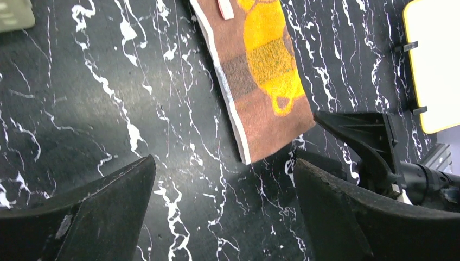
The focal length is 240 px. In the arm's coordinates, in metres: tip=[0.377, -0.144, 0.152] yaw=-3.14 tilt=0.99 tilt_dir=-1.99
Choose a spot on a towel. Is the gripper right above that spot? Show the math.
Towel: pixel (248, 39)
Spot straight below the gripper: (161, 148)
Offset right in the picture ≈ 0.103 m
Offset up in the picture ≈ 0.136 m
Picture right, in the arm's axes = (cos(yaw), sin(yaw)) = (cos(-3.14), sin(-3.14)) = (-1.000, -0.002)
Picture up, in the arm's axes = (-sin(yaw), cos(yaw)) = (0.002, -1.000)
Move = offset right · picture right + offset up · picture up = 0.103 · (-1.000, -0.002) + 0.136 · (0.002, -1.000) = (-0.103, -0.136) m
Target = tip + move = (0.377, -0.144) + (-0.103, -0.136) = (0.274, -0.280) m
Distance to move = √((-0.103)² + (-0.136)²) = 0.171 m
Lined up (within 0.02 m)? 0.171 ≥ 0.02, so no
